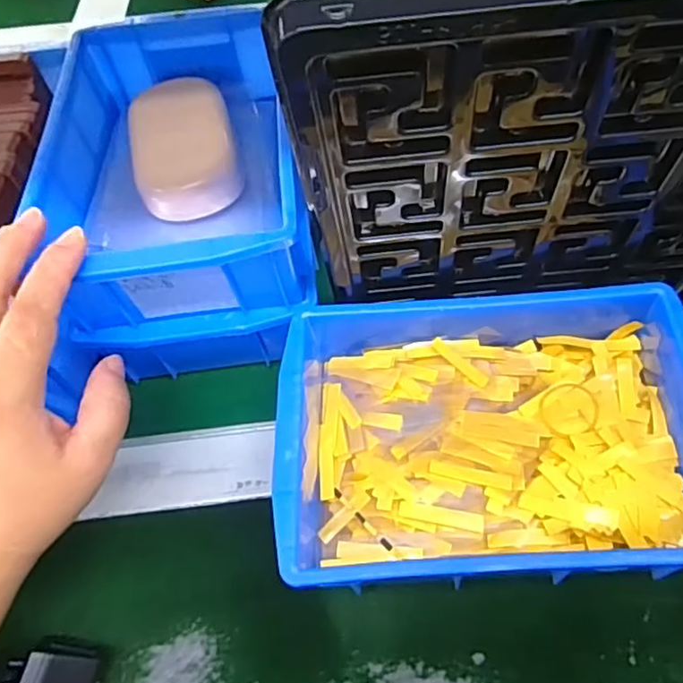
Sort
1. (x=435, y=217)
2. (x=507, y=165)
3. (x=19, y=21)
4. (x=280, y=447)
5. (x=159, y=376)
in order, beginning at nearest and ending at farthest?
(x=507, y=165) < (x=435, y=217) < (x=280, y=447) < (x=159, y=376) < (x=19, y=21)

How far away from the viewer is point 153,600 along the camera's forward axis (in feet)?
1.060

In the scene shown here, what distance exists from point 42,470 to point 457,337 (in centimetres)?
20.4

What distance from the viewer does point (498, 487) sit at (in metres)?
0.292

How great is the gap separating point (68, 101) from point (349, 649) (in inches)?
12.72

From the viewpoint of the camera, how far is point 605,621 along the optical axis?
0.288 meters

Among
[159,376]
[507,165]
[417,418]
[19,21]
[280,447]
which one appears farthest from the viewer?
[19,21]

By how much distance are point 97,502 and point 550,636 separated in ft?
0.790

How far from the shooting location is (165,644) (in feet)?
1.018

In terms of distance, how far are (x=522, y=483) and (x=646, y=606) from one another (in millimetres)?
82

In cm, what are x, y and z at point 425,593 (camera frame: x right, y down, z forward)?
(4.2, 12.1, 30.5)

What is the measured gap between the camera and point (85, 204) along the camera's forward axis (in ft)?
1.156

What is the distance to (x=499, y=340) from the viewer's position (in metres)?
0.334

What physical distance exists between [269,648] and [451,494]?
112 millimetres

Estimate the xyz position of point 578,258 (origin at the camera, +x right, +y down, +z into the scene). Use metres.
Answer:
(0.119, -0.042, 0.297)

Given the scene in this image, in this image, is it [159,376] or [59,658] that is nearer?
[59,658]

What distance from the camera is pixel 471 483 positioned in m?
0.295

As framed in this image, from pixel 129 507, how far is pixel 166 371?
3.07 inches

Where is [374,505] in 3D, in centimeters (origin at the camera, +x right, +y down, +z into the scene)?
(1.7, 7.7, 29.9)

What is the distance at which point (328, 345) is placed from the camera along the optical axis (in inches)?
13.93

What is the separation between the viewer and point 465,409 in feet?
1.037

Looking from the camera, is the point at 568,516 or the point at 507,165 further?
the point at 568,516
